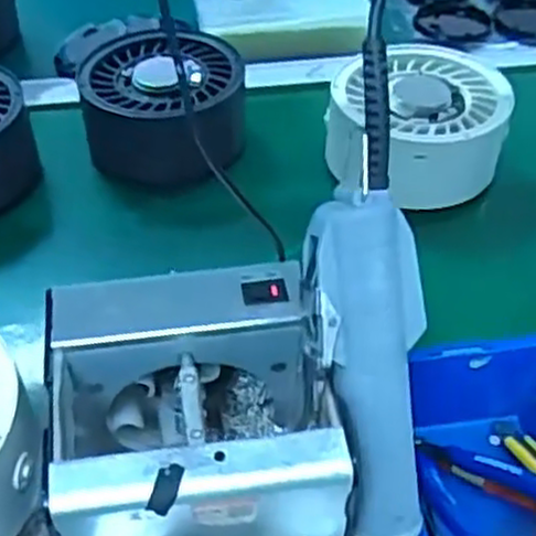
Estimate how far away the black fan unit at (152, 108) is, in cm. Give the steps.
Endpoints: (80, 102), (245, 102)
Physical span ≈ 14.3 cm
Apparent span = 245 − 80 = 165 px
Focal length ≈ 830 px
Depth = focal length × physical span ÷ apparent span = 830 × 14.3 ÷ 165 = 71.9 cm
